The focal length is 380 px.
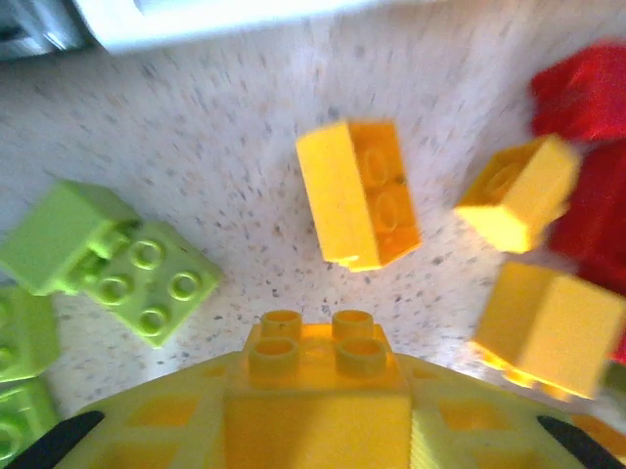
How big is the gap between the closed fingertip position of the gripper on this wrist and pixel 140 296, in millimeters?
69

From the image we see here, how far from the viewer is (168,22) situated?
0.113 metres

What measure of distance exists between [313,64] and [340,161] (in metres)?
0.054

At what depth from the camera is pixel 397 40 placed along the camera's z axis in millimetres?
153

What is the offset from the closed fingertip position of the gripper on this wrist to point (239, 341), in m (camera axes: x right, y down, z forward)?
(-0.031, 0.009, 0.059)

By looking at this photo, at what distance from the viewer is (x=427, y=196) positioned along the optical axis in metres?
0.158

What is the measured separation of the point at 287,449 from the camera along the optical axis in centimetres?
6.9

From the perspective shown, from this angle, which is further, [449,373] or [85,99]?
[85,99]

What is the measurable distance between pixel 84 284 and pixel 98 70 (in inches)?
3.14

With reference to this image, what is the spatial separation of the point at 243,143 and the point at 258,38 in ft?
0.134

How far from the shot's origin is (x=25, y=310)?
0.127 m

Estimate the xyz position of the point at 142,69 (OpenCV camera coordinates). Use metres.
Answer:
(-0.064, -0.062, 0.142)

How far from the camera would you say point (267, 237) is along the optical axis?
15.1 centimetres

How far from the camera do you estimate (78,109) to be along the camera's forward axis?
141 mm

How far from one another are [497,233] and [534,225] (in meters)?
0.016

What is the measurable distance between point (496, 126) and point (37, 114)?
0.591ft

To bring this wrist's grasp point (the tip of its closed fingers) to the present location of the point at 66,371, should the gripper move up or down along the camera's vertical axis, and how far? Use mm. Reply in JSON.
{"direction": "down", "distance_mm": 19}

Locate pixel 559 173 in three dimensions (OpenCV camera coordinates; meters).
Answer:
(0.085, -0.021, 0.130)

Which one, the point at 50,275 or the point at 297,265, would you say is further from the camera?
the point at 297,265

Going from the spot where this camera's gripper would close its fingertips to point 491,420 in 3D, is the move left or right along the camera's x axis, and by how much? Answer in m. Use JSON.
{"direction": "right", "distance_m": 0.031}

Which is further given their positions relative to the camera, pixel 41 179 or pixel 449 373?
pixel 41 179

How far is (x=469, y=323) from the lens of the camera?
0.535 feet

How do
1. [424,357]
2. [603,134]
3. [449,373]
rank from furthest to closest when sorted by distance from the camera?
[424,357]
[603,134]
[449,373]

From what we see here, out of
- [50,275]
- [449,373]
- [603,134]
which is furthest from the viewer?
[603,134]

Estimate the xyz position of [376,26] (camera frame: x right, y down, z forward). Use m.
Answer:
(0.025, -0.083, 0.152)

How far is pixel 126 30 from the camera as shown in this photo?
11.1 centimetres

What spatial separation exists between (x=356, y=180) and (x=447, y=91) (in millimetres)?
72
